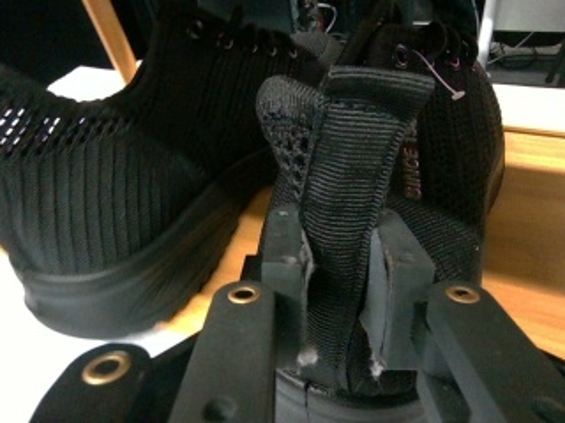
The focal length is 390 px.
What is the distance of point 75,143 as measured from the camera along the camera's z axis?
14.5 centimetres

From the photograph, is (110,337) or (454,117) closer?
(454,117)

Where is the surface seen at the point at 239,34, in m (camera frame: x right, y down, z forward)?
(-0.022, -0.090, 0.194)

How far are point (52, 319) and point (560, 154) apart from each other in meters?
0.288

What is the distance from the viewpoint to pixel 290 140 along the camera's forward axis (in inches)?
3.88

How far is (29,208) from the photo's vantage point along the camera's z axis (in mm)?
143

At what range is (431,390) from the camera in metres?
0.069

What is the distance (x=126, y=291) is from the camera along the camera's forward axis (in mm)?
165

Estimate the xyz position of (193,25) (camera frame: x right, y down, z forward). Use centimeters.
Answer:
(-4.0, -8.5, 17.5)

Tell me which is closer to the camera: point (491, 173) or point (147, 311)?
point (491, 173)

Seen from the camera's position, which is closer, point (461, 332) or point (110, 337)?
point (461, 332)

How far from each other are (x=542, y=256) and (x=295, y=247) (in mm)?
156

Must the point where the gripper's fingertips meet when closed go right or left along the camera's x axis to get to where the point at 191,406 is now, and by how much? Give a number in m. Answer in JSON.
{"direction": "left", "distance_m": 0.024}

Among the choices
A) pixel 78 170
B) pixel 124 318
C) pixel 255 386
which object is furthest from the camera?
pixel 124 318

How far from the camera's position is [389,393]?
103 millimetres

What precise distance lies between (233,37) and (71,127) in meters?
0.092

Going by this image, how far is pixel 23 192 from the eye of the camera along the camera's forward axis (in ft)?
0.460

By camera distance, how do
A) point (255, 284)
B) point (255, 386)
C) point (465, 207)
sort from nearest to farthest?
point (255, 386), point (255, 284), point (465, 207)

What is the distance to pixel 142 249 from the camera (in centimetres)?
16.7

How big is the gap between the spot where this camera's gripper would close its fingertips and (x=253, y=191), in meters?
0.129

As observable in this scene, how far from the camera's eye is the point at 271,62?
8.21 inches

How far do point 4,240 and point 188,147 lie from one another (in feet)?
0.266

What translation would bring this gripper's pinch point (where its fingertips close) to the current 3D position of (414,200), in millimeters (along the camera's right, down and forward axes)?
(29, -10, 9)

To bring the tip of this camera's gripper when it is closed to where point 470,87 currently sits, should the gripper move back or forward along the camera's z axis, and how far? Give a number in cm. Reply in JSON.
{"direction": "forward", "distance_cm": 2.8}

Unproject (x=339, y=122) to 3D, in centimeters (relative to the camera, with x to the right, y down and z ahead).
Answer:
(1.3, -2.0, 8.7)

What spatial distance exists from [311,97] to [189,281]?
126 mm

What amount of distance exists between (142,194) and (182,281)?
0.047 metres
